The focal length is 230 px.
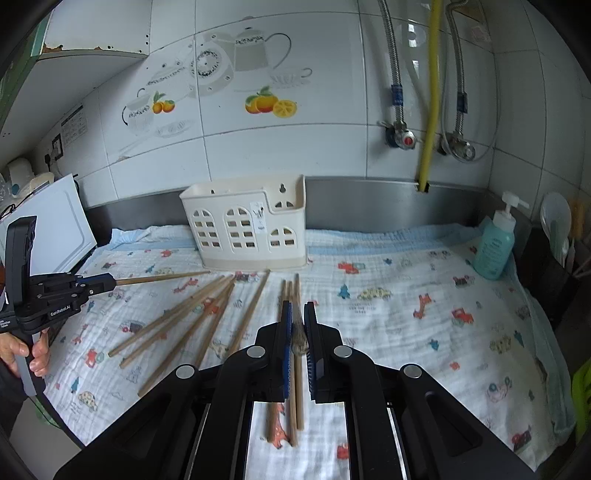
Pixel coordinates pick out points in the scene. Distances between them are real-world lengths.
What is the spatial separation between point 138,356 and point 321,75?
0.544 m

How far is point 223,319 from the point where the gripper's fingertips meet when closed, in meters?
0.199

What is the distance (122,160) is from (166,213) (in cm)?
21.1

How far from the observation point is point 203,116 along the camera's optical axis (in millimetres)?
380

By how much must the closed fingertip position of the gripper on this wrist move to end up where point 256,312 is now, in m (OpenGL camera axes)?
(-0.053, -0.047, -0.171)

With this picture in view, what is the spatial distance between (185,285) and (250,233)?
0.148m

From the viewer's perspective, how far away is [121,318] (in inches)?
11.29

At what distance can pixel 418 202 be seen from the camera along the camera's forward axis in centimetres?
41.4

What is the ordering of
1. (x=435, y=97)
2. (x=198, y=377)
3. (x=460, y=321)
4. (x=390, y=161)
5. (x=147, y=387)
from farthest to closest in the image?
(x=390, y=161) > (x=435, y=97) > (x=460, y=321) > (x=147, y=387) > (x=198, y=377)

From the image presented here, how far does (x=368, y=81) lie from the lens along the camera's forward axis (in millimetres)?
318

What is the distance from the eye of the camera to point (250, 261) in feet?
1.209

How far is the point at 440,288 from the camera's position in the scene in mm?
302

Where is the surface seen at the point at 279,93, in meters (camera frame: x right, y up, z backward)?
(-0.028, 0.294, -0.350)

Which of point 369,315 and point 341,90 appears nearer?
point 369,315

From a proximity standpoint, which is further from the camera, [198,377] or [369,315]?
[369,315]

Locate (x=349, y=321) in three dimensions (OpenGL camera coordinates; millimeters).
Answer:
(70, -90, -278)

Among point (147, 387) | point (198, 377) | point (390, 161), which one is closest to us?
point (198, 377)

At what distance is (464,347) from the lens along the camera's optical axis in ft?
0.693

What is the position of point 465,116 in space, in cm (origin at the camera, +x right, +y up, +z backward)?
(35.9, 28.3, -31.0)

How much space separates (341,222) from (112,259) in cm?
56.0

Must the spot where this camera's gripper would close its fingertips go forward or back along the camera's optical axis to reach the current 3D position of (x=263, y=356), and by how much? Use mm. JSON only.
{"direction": "back", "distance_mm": 54}

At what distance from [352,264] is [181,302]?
286mm

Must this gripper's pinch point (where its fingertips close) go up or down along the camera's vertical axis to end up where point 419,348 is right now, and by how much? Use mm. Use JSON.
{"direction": "down", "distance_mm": 81}

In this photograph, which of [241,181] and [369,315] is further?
[241,181]

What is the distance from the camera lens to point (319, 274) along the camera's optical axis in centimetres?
36.1

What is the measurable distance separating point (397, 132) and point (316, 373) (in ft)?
1.342

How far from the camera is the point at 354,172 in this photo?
426 mm
